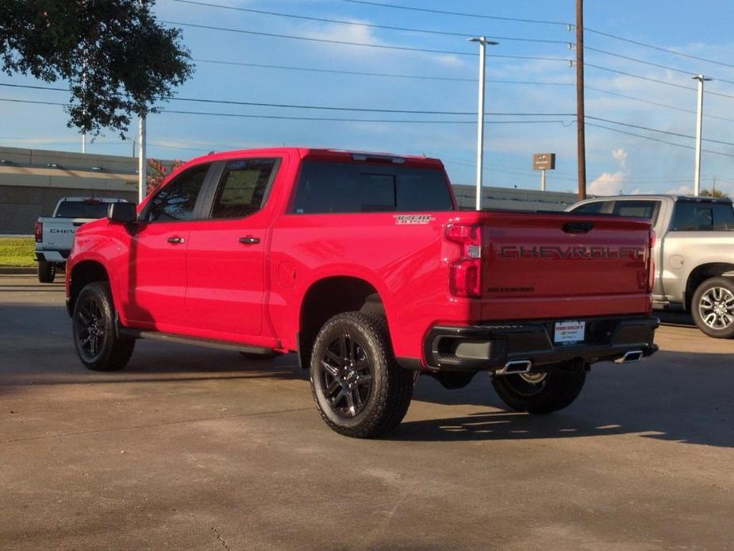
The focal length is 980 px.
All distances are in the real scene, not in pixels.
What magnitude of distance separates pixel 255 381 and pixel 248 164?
85.9 inches

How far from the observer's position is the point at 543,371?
666cm

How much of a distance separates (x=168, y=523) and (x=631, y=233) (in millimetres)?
3869

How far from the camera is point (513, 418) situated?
25.0ft

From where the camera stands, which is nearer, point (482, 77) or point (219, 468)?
point (219, 468)

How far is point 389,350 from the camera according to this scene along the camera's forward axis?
645cm

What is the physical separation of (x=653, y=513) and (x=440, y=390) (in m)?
3.77

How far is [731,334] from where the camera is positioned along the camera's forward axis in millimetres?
13078

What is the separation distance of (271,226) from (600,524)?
356 centimetres

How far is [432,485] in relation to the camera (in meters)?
5.54

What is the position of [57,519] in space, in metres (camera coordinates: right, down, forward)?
(-1.52, 1.20, 4.79)

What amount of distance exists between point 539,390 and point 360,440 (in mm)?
1752

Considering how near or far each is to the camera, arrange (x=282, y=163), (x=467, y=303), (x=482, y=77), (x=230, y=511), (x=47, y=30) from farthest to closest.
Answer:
(x=482, y=77) → (x=47, y=30) → (x=282, y=163) → (x=467, y=303) → (x=230, y=511)

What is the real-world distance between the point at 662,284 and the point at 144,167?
27.4m

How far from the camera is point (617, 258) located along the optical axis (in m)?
6.80

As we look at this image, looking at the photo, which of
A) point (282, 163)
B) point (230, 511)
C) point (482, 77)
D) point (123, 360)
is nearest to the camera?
point (230, 511)

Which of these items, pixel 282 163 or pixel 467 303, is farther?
pixel 282 163

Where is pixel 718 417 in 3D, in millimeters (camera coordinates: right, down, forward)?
(2822, 1137, 7840)

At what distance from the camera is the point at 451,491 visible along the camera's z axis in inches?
213

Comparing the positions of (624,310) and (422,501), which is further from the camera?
(624,310)

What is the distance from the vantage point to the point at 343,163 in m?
7.88

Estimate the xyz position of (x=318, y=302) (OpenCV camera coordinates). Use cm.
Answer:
(-36, 20, 725)

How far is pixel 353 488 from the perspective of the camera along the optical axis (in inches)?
213
